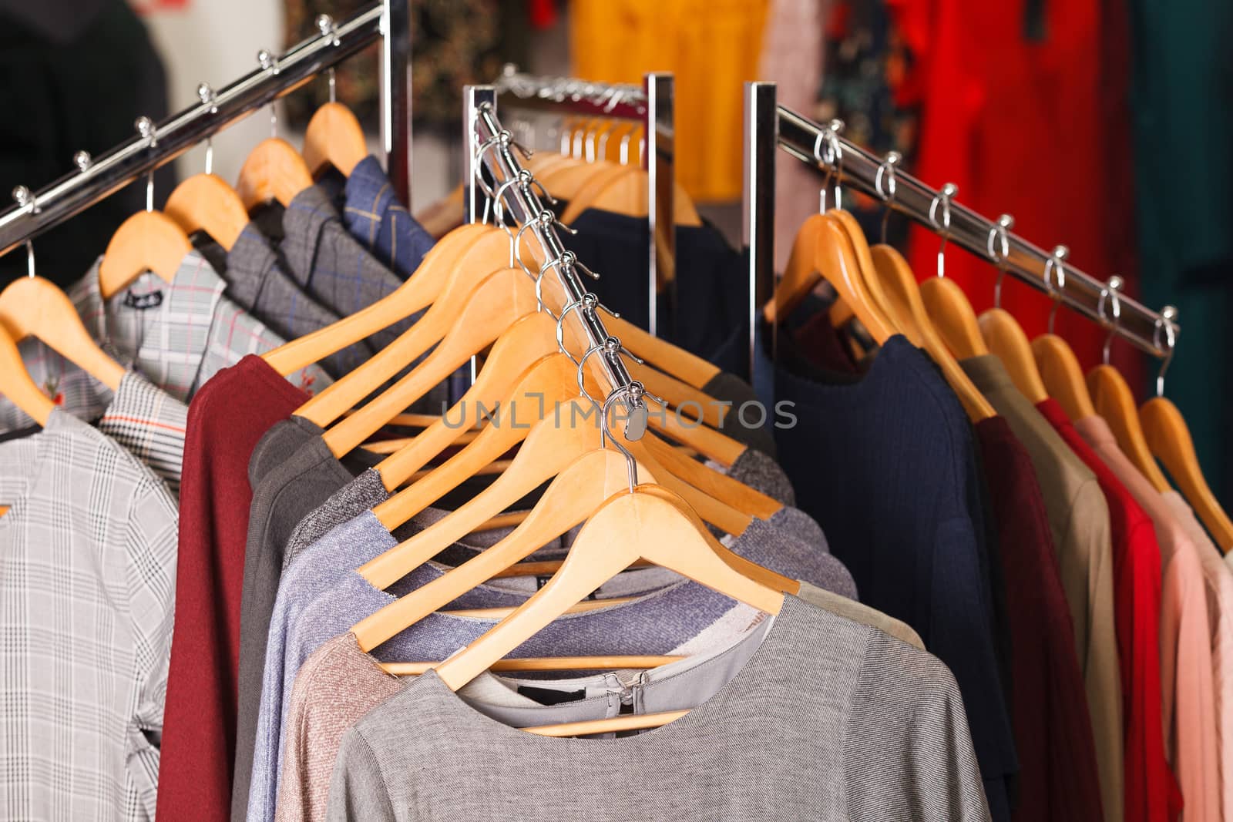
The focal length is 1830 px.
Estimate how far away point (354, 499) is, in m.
1.408
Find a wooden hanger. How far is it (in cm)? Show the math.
Pixel: (546, 450)
Edge pixels: (373, 509), (750, 491)
Apparent size = sqrt((750 - 373)^2 + (509 - 491)^2) = 377 px
Real size: about 29.2 cm
Depth = focal length * real size / apparent size = 1830 * 29.2 / 377 = 141.7 cm
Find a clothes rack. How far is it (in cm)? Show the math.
Pixel: (916, 209)
Edge pixels: (746, 149), (1179, 330)
Apparent size = sqrt((1179 - 746)^2 + (330 - 149)^2) = 469 px
Real size: about 44.1 cm
Depth = focal length * real size / apparent size = 1830 * 44.1 / 469 = 172.1 cm
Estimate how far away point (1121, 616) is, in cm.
162.8
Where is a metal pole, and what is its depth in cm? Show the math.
Pixel: (971, 232)
Edge pixels: (778, 121), (1167, 350)
Apparent size = sqrt((1167 - 778)^2 + (350 - 121)^2) = 451 px
Real size: about 42.9 cm
Depth = focal length * real size / apparent size = 1830 * 42.9 / 451 = 174.1 cm
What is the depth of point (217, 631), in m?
1.461
